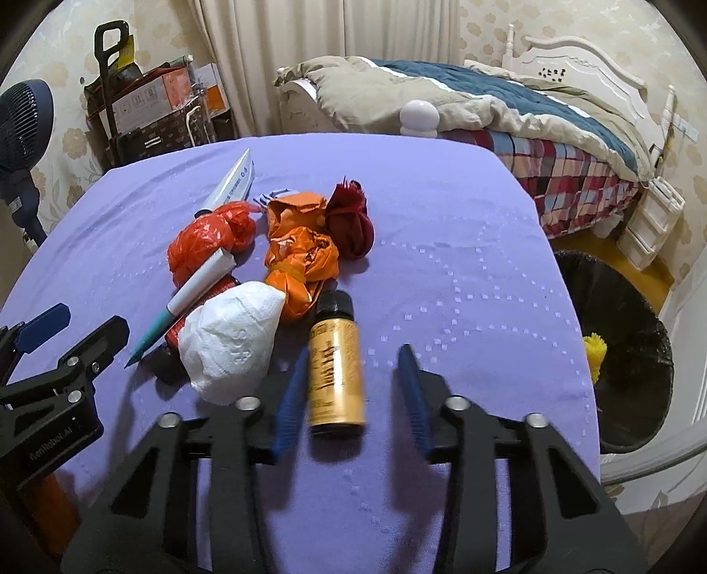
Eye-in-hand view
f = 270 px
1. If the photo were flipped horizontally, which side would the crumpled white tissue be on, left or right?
right
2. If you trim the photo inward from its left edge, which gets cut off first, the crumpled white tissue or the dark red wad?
the crumpled white tissue
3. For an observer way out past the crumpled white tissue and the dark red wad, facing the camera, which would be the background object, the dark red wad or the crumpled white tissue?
the crumpled white tissue
